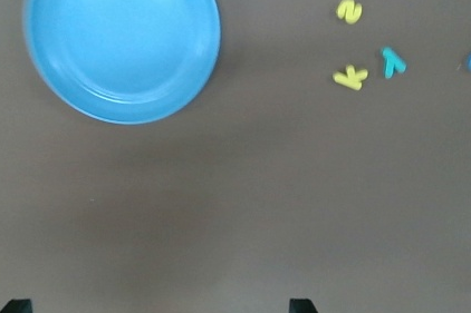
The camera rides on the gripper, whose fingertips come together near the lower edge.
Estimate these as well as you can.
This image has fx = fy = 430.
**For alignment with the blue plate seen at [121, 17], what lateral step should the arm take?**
It comes to 0.062 meters to the left.

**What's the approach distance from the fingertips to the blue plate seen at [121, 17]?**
About 0.302 meters along the axis.

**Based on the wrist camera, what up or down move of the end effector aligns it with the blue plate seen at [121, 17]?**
Should be 0.170 meters up.

